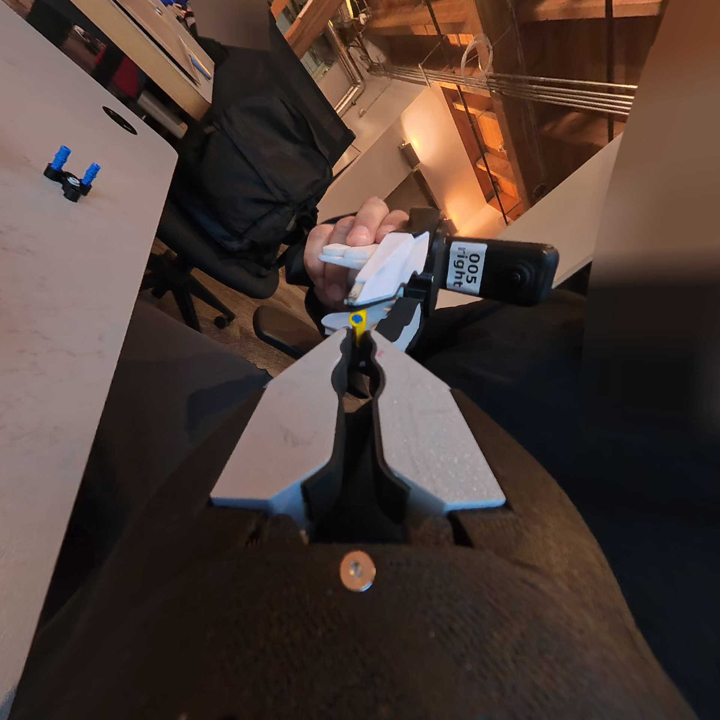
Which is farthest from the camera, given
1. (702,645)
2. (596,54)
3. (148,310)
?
(596,54)

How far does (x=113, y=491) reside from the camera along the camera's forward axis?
0.587ft

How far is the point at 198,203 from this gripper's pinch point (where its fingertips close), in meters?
0.907

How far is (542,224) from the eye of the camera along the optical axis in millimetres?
2598

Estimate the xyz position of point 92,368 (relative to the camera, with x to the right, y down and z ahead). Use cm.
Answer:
(-12.7, 0.4, 14.4)

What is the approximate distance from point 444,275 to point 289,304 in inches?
86.74

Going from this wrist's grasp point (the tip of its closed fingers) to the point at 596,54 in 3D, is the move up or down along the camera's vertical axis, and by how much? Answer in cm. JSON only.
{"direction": "up", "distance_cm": 285.8}

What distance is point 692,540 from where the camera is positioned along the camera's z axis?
0.581ft

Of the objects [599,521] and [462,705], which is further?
[599,521]

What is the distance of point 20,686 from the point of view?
80 mm

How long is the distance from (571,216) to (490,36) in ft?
7.609

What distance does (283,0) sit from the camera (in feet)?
14.929

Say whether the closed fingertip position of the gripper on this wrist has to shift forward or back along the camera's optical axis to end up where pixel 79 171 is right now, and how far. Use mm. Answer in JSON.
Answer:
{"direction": "forward", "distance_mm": 81}

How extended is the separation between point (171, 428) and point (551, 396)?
327 millimetres

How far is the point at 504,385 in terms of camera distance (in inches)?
10.67

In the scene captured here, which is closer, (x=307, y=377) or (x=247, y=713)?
(x=247, y=713)

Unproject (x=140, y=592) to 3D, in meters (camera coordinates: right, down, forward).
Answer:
(-0.037, 0.039, 0.051)

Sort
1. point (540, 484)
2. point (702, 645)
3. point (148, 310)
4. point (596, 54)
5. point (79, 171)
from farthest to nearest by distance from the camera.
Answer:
point (596, 54), point (148, 310), point (79, 171), point (702, 645), point (540, 484)

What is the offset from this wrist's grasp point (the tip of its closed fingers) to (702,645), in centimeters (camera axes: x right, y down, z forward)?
(17.6, 16.2, 0.3)

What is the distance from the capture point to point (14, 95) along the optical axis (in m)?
0.234

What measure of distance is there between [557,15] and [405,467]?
4.390m

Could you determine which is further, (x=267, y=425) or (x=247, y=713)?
(x=267, y=425)

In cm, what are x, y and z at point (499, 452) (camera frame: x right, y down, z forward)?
(3.4, 2.3, 7.5)

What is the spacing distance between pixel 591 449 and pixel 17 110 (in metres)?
0.491

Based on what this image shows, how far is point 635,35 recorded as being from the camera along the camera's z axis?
2406 millimetres

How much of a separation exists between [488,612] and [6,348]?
7.24 inches

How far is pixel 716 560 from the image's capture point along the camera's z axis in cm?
17.0
